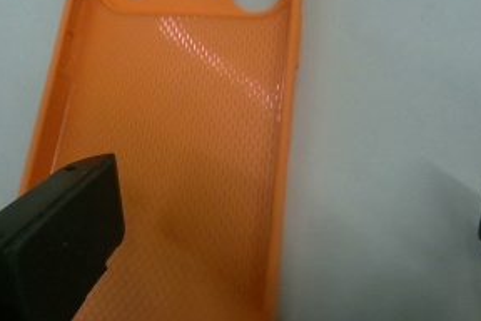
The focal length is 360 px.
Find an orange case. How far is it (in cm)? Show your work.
Location: (167, 94)
Endpoints: (33, 134), (286, 157)
Apparent size = sqrt((286 - 33)^2 + (157 - 134)^2) = 254 px
Actual size: about 7.8 cm
Distance = focal length * actual size / apparent size = 360 * 7.8 / 254 = 11.1 cm
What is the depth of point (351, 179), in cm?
10.9
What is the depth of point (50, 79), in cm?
11.5
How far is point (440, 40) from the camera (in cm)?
11.8
